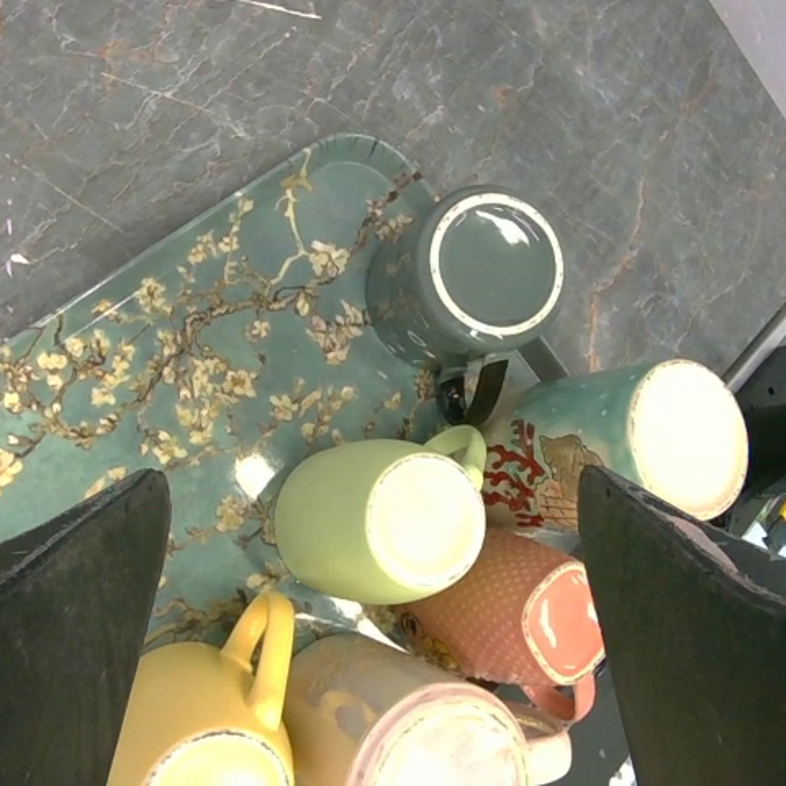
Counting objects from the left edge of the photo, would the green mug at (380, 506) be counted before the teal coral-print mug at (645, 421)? yes
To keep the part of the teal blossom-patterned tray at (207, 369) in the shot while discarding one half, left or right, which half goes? right
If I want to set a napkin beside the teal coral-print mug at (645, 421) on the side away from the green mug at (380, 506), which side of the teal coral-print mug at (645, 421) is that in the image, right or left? right
